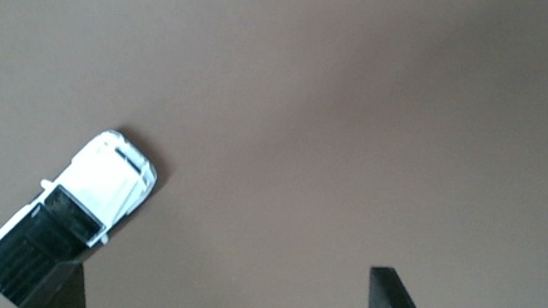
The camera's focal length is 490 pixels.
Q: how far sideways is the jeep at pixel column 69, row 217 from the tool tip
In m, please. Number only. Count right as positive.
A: -0.108
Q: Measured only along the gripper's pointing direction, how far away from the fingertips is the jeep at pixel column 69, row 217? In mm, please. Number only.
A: 136
